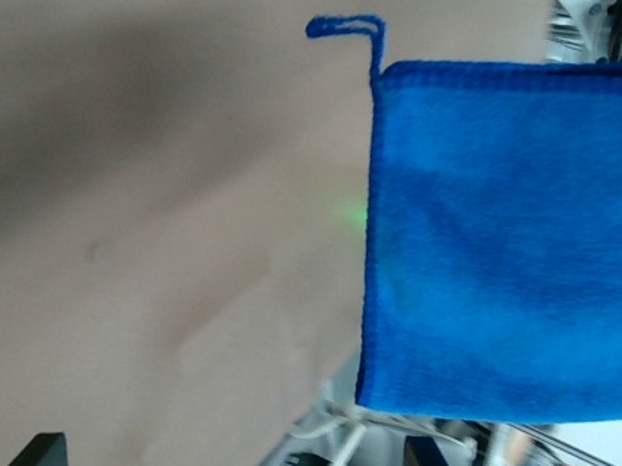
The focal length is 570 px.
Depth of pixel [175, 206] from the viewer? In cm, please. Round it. About 57 centimeters from the camera.
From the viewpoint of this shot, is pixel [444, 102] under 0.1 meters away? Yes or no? no
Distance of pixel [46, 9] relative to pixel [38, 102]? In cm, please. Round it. ~7 centimeters
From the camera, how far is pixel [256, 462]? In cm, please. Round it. That's 87 centimeters.
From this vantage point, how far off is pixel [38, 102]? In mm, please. It's about 417 millimeters away.
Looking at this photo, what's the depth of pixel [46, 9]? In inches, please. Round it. 16 inches.
